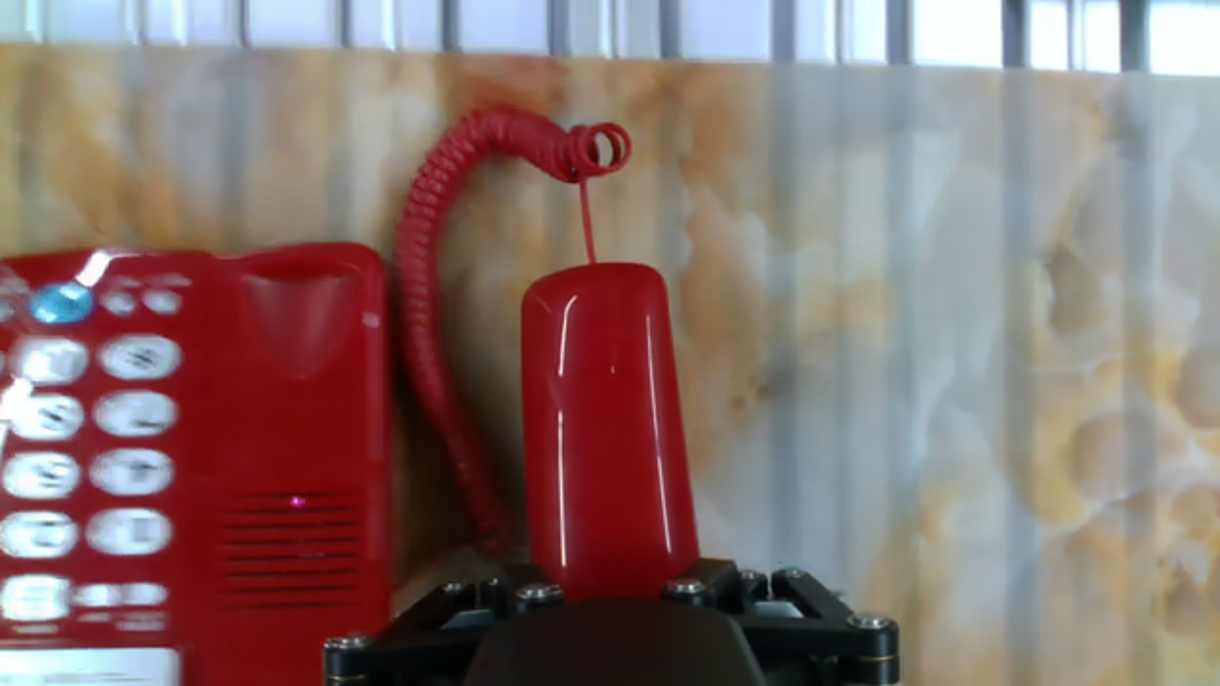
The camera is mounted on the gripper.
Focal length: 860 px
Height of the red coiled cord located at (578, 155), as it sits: 3.5cm.
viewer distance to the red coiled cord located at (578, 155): 27.1cm.
